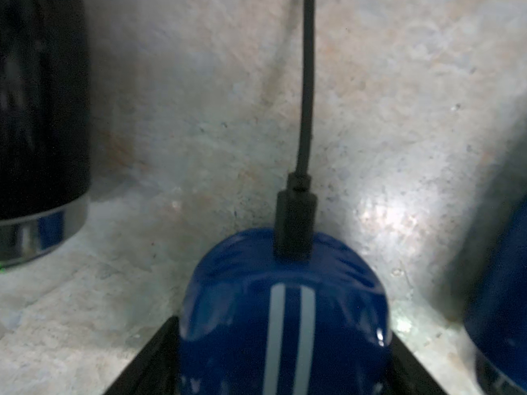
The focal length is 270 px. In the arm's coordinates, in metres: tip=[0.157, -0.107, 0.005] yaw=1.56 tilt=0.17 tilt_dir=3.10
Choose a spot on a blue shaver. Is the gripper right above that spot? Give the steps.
Blue shaver: pixel (284, 300)
Spot straight below the gripper: (272, 323)
Error right in the picture ≈ 0.003 m
Error up in the picture ≈ 0.033 m
Picture right, in the arm's axes = (cos(yaw), sin(yaw)) = (cos(1.56), sin(1.56)) = (0.011, 1.000)
Picture up, in the arm's axes = (-sin(yaw), cos(yaw)) = (-1.000, 0.011)
Move = error right · picture right + error up · picture up = 0.003 · (0.011, 1.000) + 0.033 · (-1.000, 0.011) = (-0.033, 0.003) m
New position = tip + move = (0.157, -0.107) + (-0.033, 0.003) = (0.124, -0.104) m
Distance to move = √((-0.033)² + 0.003²) = 0.033 m
Lined up (within 0.02 m)? 0.033 ≥ 0.02, so no
